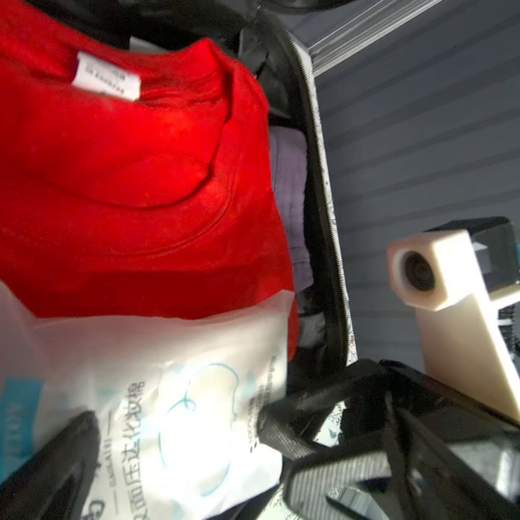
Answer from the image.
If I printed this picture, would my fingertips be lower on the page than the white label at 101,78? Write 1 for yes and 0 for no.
1
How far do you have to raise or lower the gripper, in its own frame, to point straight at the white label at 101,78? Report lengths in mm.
97 mm up
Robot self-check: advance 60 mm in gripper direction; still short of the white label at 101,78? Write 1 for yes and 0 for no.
1
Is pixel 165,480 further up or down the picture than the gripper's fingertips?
down
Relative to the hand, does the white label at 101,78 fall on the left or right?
left
